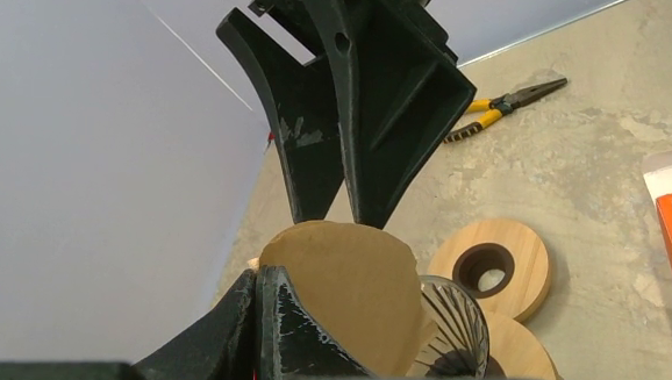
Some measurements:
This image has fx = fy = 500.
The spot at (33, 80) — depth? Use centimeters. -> Roughly 66.1 centimeters from the viewpoint.
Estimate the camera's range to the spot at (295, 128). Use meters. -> Around 0.262 meters.
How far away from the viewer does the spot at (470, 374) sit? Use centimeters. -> Around 35.5 centimeters.
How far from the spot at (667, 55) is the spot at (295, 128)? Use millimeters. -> I'd say 488 millimeters.
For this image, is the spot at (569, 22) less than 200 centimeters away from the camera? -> yes
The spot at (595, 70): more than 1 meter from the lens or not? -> no
